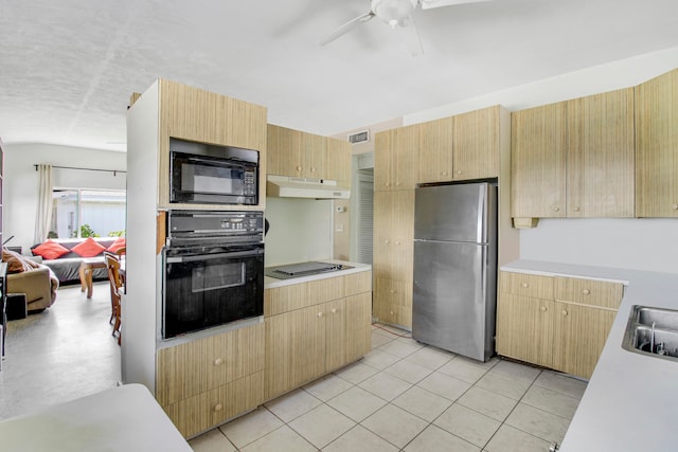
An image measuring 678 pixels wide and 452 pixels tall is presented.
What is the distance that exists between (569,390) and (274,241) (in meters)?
2.68

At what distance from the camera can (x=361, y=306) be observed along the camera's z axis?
9.95 feet

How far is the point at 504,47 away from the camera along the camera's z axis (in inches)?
106

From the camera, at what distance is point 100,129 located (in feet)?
17.8

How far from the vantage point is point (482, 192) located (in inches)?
118

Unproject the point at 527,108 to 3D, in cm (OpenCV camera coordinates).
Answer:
(189, -118, 336)

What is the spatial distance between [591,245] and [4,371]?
17.7 ft

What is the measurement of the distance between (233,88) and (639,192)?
3.82 metres

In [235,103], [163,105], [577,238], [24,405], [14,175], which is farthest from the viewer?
[14,175]

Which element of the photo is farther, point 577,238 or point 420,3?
point 577,238

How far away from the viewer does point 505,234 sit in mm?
3223

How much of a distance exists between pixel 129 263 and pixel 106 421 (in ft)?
5.48

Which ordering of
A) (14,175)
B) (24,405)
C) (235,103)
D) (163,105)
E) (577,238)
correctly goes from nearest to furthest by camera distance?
(163,105) < (235,103) < (24,405) < (577,238) < (14,175)

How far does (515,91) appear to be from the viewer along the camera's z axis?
11.4ft

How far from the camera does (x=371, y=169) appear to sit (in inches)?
208

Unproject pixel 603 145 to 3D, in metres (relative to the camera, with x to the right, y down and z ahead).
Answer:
(2.18, -0.66, 2.75)

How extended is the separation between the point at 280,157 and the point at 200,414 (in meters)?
1.82

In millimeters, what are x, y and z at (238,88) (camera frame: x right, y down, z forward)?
(-1082, -1488, 3605)

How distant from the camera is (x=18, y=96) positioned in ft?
12.8

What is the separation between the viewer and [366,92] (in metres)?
3.70

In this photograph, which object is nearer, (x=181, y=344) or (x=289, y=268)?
(x=181, y=344)

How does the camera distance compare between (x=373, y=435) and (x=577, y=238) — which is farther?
(x=577, y=238)

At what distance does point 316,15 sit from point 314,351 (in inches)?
97.1
